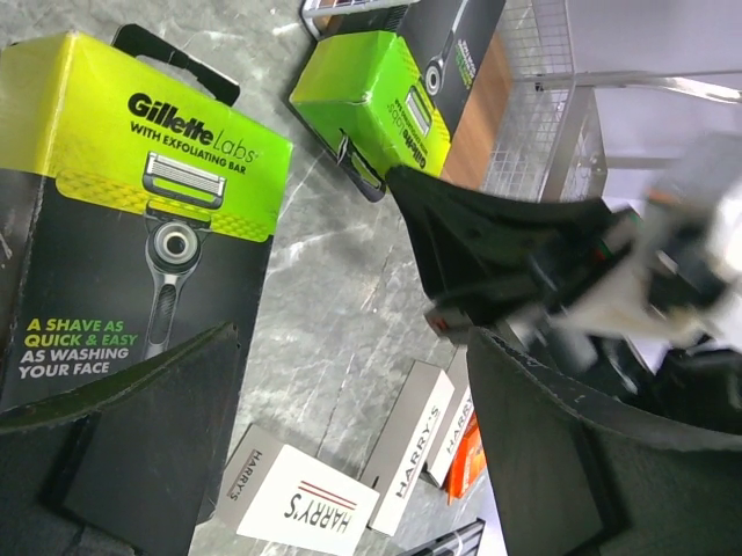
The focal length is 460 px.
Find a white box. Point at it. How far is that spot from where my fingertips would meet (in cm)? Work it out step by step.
Where the fingertips would meet: at (351, 335), depth ≈ 14.9 cm
White box: at (400, 452), depth ≈ 43.6 cm
Forward = object depth - fingertip depth = 43.6 - 14.9 = 28.7 cm
Right of the fingertips ≈ 3.6 cm
Down from the fingertips ≈ 14.8 cm
Total distance = √(forward² + right² + down²) = √(28.7² + 3.6² + 14.8²) = 32.5 cm
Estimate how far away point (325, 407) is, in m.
0.368
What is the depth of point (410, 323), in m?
0.463
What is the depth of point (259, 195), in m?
0.201
